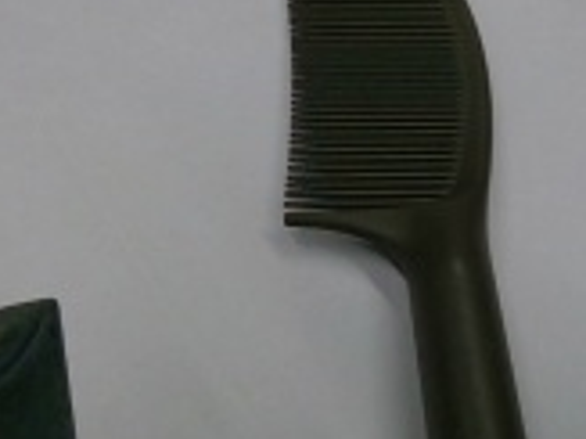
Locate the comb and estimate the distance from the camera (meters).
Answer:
(386, 102), 0.193 meters

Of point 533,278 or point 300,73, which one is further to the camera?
point 300,73

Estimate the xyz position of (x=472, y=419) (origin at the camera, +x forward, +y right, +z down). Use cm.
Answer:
(13.6, 3.2, 3.6)

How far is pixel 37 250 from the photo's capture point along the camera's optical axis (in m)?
0.173

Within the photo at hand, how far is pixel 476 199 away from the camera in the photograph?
172mm

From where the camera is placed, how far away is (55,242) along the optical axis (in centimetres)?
17.4

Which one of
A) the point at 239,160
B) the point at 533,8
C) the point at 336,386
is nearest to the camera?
the point at 336,386

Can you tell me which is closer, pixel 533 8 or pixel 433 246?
pixel 433 246

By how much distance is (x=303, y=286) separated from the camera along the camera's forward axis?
0.172m

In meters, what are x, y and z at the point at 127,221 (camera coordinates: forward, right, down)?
(0.179, -0.036, 0.001)

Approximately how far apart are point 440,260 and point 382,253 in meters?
0.020

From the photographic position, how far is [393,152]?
0.182 m

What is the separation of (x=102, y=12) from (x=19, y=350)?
0.153m

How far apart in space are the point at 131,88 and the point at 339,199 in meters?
0.062

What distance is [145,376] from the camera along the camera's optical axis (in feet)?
0.519

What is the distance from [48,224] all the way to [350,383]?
74mm

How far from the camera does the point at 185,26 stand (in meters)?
0.214

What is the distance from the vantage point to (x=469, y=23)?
0.696 feet
